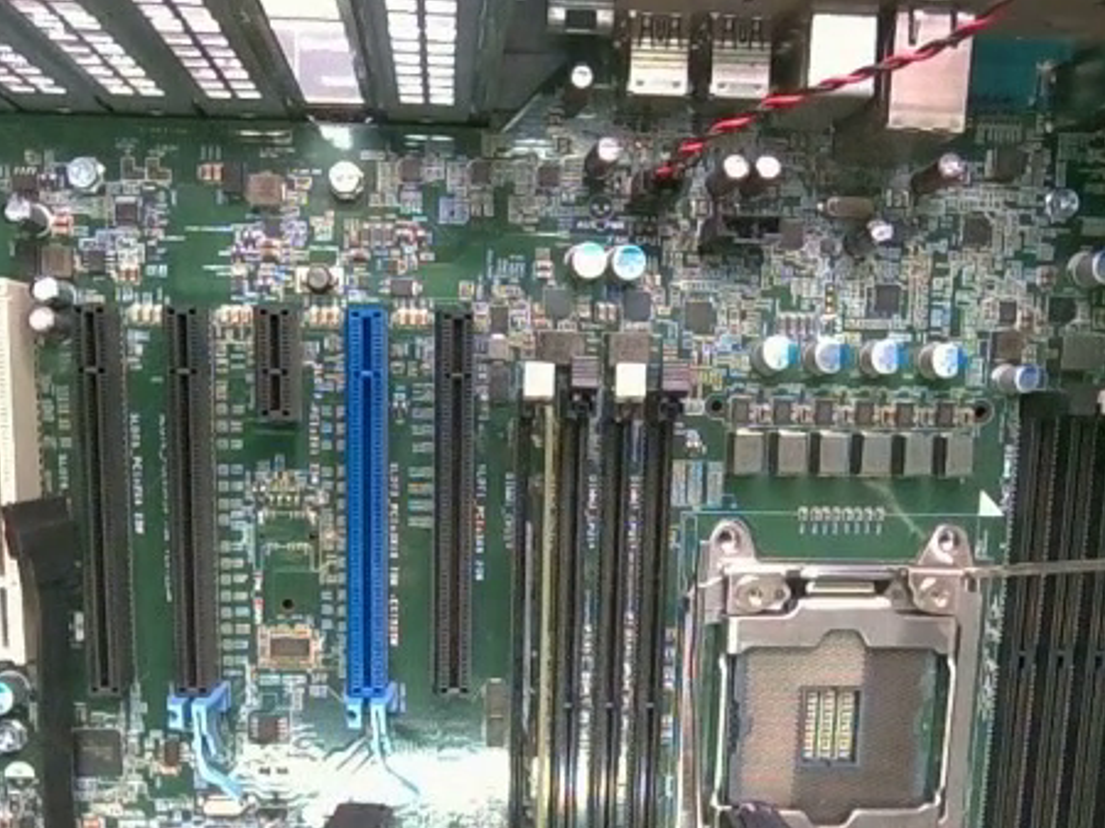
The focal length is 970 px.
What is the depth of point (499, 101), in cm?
22.3
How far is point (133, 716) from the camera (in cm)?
24.0
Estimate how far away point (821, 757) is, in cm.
24.9
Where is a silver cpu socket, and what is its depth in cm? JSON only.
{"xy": [831, 723], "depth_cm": 24.8}
